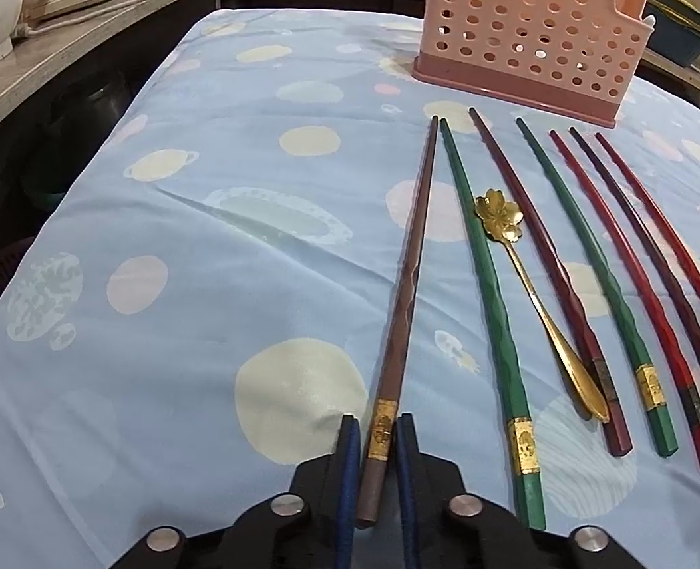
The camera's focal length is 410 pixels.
depth from camera for the blue spotted tablecloth at pixel (190, 301)
(Unit: cm) Answer in JSON. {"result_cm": 15.5}
Is the brown chopstick at pixel (410, 287) set back farther from the camera than the pink perforated utensil basket at pixel (529, 42)? Answer in JSON. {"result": false}
Where along the depth axis is the gold flower spoon at pixel (500, 215), counting from the camera? (Unit: cm) Answer in JSON. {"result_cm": 18.4}
What's the range from the camera to pixel (296, 409)? (Unit: cm) Answer in JSON. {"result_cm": 12.9}
Which is the more faraway one, pixel (384, 42) or pixel (271, 367)? Answer in JSON. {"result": "pixel (384, 42)"}
which is deeper pixel (637, 110) or pixel (472, 130)
Answer in JSON. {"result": "pixel (637, 110)"}
How far does the pink perforated utensil basket at pixel (529, 42) sit from the gold flower spoon at pixel (500, 215)? (Unit: cm) Answer in JSON. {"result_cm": 18.2}
